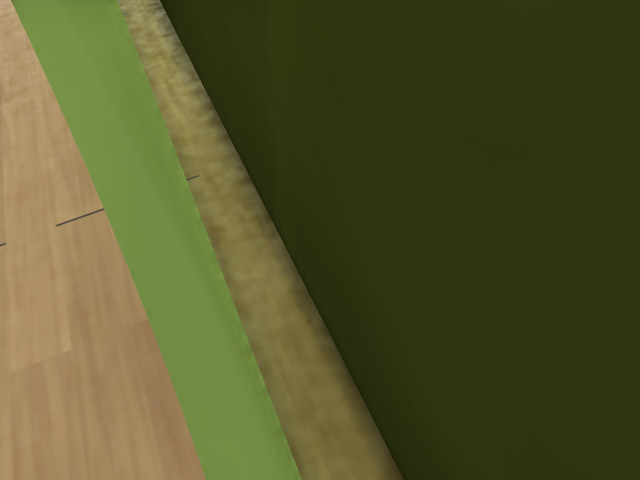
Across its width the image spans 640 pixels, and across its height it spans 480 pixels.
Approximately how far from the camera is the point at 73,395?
1238mm

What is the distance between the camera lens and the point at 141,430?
1.165 metres

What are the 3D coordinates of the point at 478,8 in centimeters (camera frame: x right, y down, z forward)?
(8.1, -11.8, 29.2)

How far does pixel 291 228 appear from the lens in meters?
1.225

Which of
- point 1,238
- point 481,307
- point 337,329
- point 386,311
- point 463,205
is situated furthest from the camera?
point 1,238

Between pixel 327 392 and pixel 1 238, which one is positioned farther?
pixel 1 238

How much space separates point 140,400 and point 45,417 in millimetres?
204

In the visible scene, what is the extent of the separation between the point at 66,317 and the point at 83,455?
14.54 inches

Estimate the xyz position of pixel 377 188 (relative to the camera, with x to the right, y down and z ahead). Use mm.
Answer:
(56, -50, 559)

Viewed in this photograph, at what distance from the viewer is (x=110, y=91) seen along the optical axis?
0.041 meters

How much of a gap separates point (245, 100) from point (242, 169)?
512 mm

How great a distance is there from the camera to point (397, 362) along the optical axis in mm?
749

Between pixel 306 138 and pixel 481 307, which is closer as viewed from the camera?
pixel 481 307

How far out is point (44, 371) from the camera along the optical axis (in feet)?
4.224

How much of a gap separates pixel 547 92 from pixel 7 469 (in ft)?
4.122

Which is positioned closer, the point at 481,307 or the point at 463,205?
the point at 463,205

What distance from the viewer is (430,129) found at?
39.7 centimetres

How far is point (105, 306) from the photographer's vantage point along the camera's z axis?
139.2 cm

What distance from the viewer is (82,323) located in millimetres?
1366

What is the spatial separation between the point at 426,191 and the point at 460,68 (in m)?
0.130

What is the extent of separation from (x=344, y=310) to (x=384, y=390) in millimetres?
152

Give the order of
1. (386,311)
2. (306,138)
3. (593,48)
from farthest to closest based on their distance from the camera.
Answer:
(306,138) > (386,311) > (593,48)

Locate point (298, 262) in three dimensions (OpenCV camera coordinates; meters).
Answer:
(-0.050, 0.052, 1.321)
